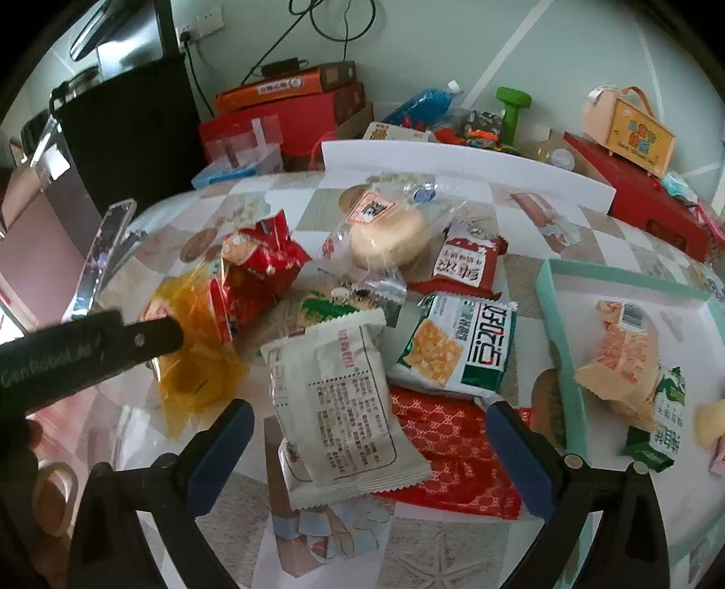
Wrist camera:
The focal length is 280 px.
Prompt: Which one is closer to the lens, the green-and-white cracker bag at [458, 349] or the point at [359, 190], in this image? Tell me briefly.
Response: The green-and-white cracker bag at [458, 349].

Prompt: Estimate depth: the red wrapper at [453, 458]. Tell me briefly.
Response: 114 mm from the camera.

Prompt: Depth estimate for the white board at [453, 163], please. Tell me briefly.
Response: Maybe 282 mm.

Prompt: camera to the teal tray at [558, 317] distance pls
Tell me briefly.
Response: Maybe 138 mm.

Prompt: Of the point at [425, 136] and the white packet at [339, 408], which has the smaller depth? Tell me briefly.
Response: That's the white packet at [339, 408].

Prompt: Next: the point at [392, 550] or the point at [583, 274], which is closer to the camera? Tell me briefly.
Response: The point at [392, 550].

